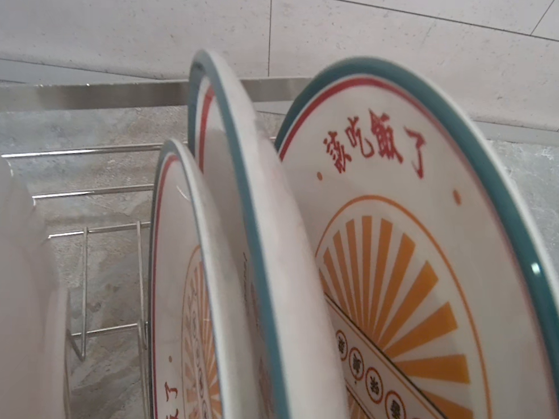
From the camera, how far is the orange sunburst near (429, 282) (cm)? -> Close to 10.0 centimetres.
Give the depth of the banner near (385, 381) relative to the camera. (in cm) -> Approximately 12.2 centimetres.
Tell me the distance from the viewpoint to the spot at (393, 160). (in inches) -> Somewhere near 4.2 inches.
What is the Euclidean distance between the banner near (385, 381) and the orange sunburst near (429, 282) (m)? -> I get 0.043 metres.
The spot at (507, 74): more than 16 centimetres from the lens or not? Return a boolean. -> True
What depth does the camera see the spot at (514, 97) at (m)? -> 0.361 metres from the camera.
